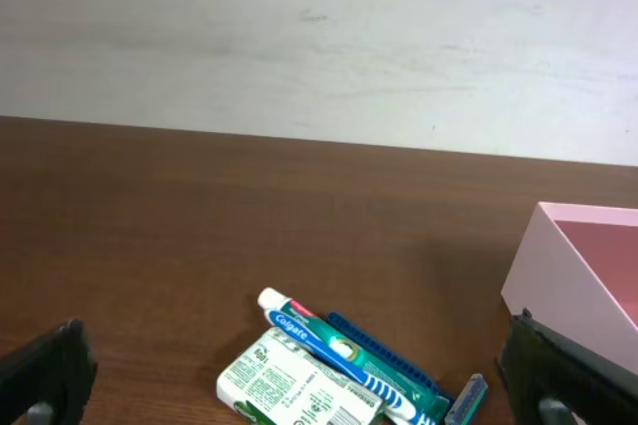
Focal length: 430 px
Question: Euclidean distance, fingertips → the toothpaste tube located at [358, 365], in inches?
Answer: 8 inches

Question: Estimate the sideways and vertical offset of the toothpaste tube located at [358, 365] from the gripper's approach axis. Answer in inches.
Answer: right 1 inch / down 6 inches

